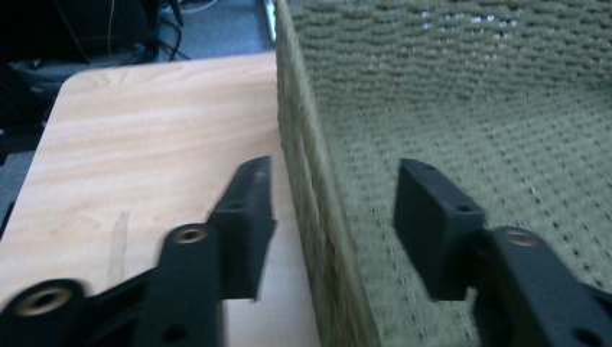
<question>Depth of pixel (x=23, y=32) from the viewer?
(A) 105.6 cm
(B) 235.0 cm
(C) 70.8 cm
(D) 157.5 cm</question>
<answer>A</answer>
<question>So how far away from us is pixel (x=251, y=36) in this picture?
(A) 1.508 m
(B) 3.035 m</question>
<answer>A</answer>
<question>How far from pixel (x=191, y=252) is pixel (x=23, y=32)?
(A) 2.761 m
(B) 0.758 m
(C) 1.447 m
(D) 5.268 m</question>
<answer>C</answer>
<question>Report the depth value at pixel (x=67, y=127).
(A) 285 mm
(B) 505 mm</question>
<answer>A</answer>
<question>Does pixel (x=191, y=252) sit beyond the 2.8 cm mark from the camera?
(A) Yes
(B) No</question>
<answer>A</answer>
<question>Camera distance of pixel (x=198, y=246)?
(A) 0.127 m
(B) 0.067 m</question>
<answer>B</answer>
